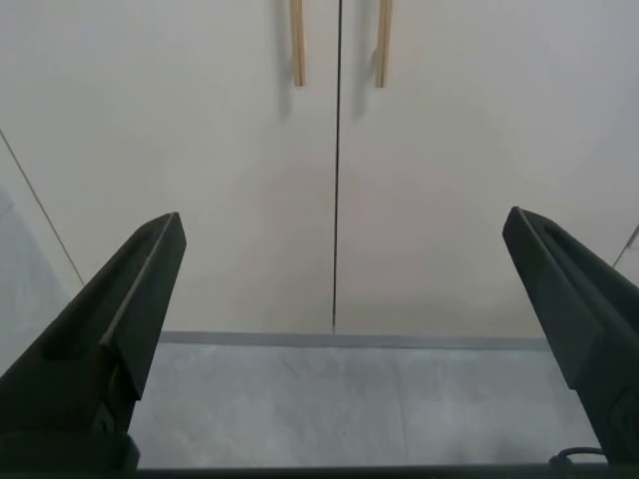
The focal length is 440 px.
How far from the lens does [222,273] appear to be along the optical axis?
0.639 metres

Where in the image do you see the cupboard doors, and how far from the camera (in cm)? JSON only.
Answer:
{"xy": [422, 172], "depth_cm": 52.0}

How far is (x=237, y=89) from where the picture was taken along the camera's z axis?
1.461ft

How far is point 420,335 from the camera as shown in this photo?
0.759 metres

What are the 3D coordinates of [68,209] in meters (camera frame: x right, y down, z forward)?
(-0.327, -0.039, 0.554)

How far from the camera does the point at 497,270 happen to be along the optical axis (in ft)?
2.107

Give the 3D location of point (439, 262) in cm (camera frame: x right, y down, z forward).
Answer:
(17.4, 3.3, 62.9)

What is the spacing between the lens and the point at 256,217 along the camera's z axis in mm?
565

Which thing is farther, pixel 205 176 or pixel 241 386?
pixel 241 386

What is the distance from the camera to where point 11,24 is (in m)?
0.400

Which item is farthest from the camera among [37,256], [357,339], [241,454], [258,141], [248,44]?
[357,339]

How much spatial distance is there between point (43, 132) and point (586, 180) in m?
0.642

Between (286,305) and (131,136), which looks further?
(286,305)

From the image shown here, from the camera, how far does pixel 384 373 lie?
0.810 m

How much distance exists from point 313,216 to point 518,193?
10.25 inches

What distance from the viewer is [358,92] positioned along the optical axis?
0.450 metres

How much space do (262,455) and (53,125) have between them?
575 millimetres

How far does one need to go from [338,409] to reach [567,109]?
0.580 m
